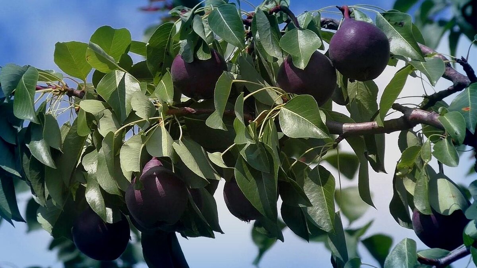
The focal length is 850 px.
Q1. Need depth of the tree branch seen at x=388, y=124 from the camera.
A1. About 90.9 centimeters.

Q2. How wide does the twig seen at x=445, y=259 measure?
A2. The twig seen at x=445, y=259: about 0.9 centimeters.

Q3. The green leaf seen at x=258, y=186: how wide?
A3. 3.7 centimeters, roughly.

